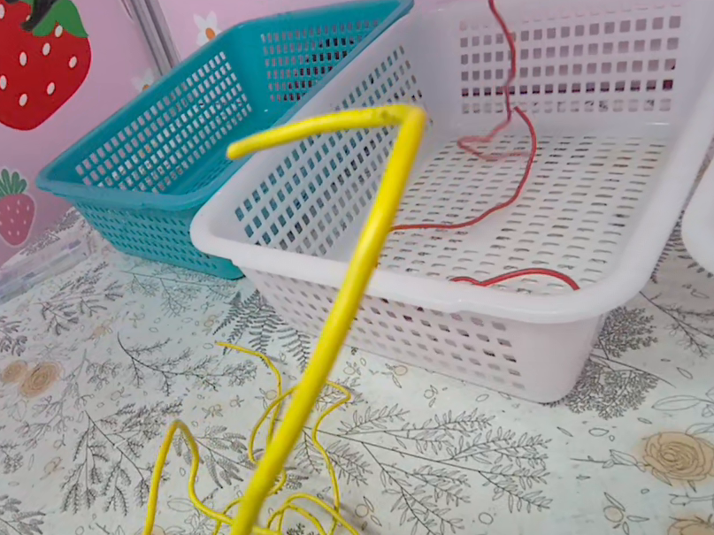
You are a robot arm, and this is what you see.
In this image, the depth of pixel 56,21 is roughly 75.0 centimeters.
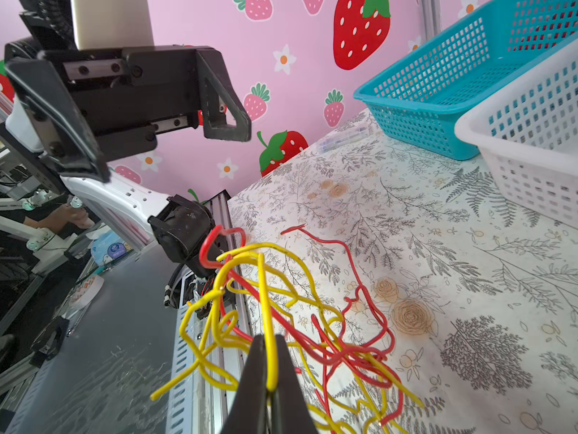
In this image, the depth of pixel 461,328 is roughly 24.7 centimeters.
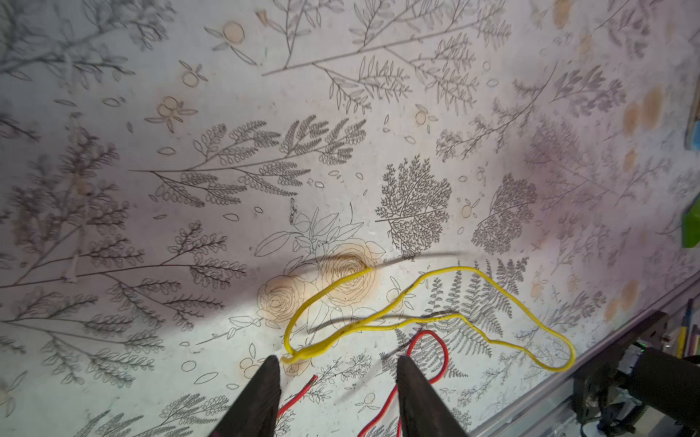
In this image, the depth of pixel 391,172 is roughly 15.0 centimeters.
